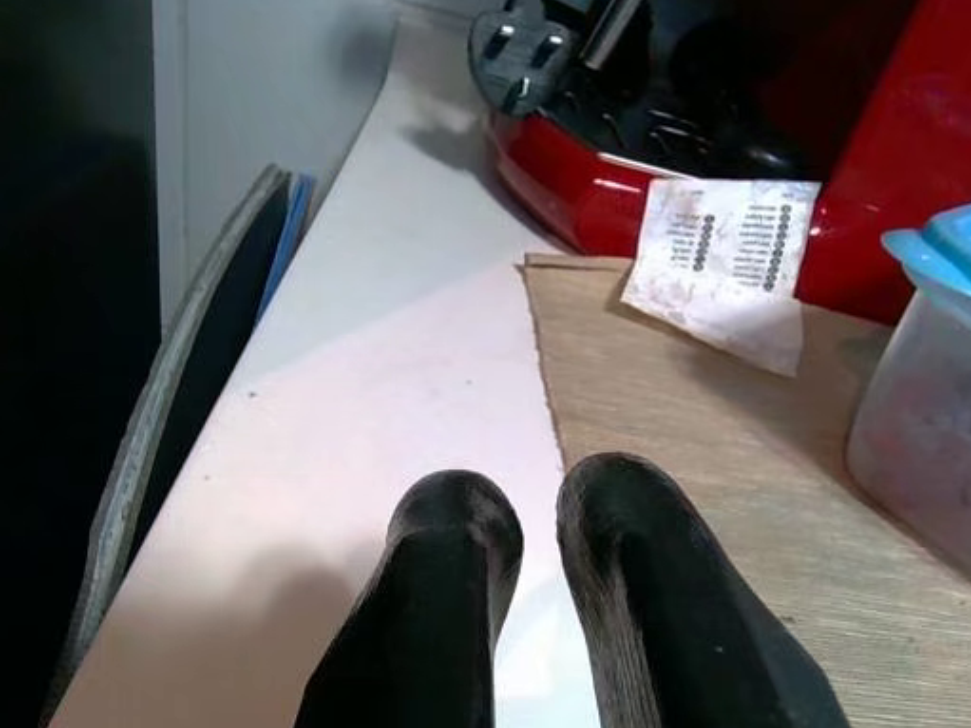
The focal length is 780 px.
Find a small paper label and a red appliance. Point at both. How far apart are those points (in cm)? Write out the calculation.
Small paper label: pixel (721, 263), depth: about 33.5 cm
Red appliance: pixel (749, 160), depth: about 36.0 cm
Offset across the image: about 5.7 cm
Depth offset = 36.0 - 33.5 = 2.5 cm
Straight-line distance = sqrt(offset across the image^2 + depth offset^2) = sqrt(5.7^2 + 2.5^2) = 6.2 cm
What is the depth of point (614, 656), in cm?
7.6
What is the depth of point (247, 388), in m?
0.23
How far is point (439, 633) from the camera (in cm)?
6.9
